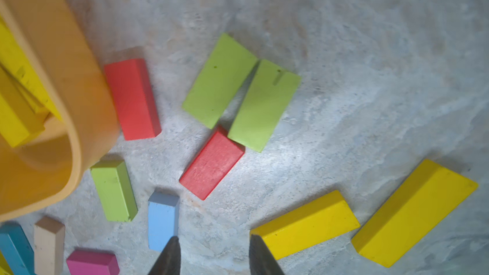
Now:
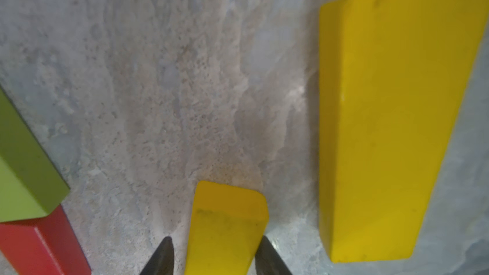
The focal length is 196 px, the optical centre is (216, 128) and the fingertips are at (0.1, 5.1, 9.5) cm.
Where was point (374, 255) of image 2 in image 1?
[377, 259]
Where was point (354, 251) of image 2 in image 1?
[371, 253]
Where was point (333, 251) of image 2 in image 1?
[362, 248]
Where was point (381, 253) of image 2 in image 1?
[380, 260]
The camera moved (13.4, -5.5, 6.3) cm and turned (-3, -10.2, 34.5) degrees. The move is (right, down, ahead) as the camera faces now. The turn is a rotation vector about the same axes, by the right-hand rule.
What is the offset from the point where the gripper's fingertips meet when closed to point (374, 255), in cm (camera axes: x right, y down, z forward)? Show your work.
Match in image 1: (377, 259)
Lens distortion: small
With the camera's turn undone = (377, 259) rotated by (3, 10.2, -34.5) degrees = (498, 126)
Shift in y = 126 - 255 = -129 px
Pixels from centre = 126 - 128 = -2 px
Depth = (focal length * move down - pixels from centre * move ahead) / shift = (196 * (-5.5) - (-2) * 6.3) / (-129) = (-1078 - (-12.6)) / (-129) = -1065.4 / (-129) = 8.3 cm
Right of the camera ≈ 6.7 cm
Down from the camera ≈ 5.0 cm
Offset = (right, down, depth) - fingertips = (6.7, 5.0, 8.3) - (0.1, 5.1, 9.5) = (6.6, -0.1, -1.2) cm
Would closing now pinch that exact spot? no
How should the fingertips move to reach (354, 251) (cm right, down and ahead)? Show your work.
Match in image 1: (371, 253)
Lens distortion: small, but non-square pixels can throw off triangulation
Depth by eye ≈ 7.7 cm
Right of the camera ≈ 5.5 cm
Down from the camera ≈ 4.5 cm
Offset = (right, down, depth) - fingertips = (5.5, 4.5, 7.7) - (0.1, 5.1, 9.5) = (5.4, -0.6, -1.8) cm
Would closing now pinch that exact spot? no
